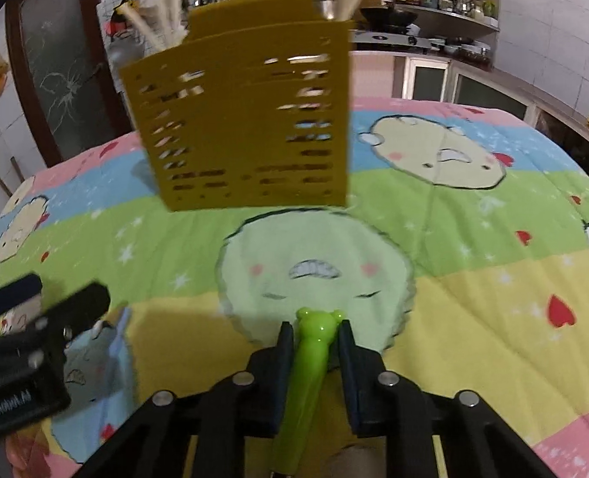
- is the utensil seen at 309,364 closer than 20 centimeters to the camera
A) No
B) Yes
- B) Yes
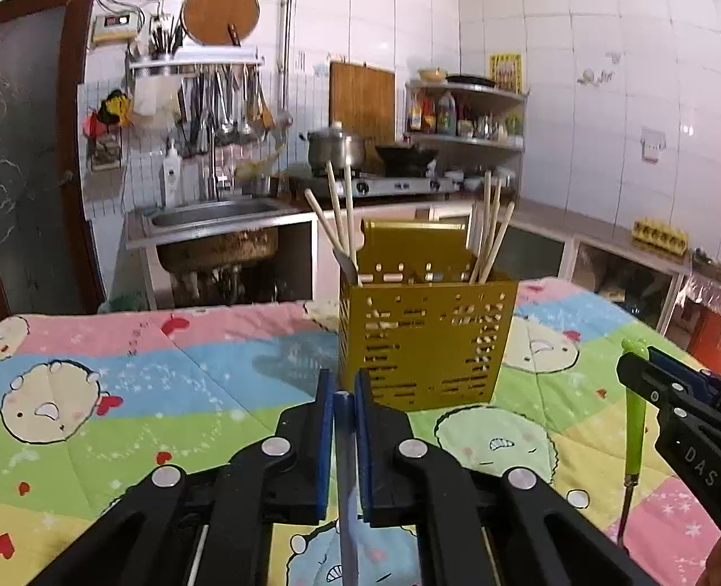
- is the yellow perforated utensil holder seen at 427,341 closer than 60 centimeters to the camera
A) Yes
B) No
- A) Yes
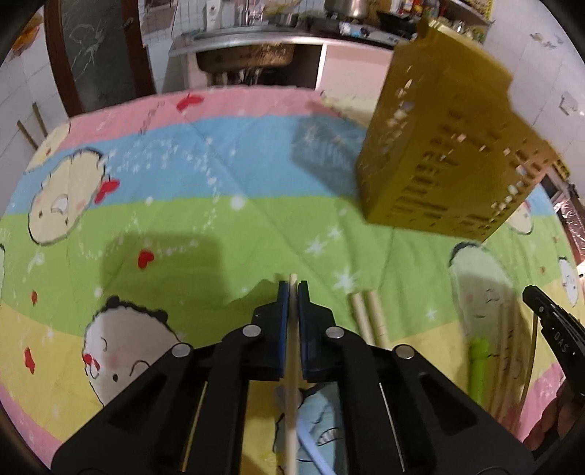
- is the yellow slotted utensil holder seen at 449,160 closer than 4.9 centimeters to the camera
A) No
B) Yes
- A) No
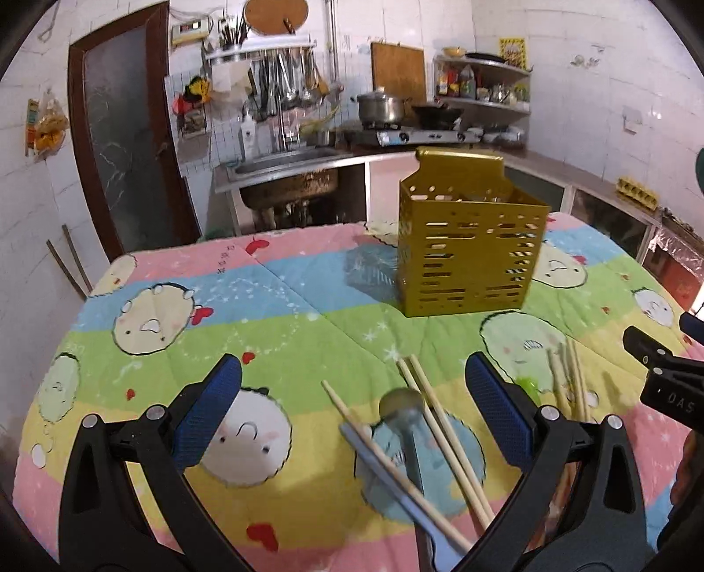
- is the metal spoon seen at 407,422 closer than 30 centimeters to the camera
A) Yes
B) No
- A) Yes
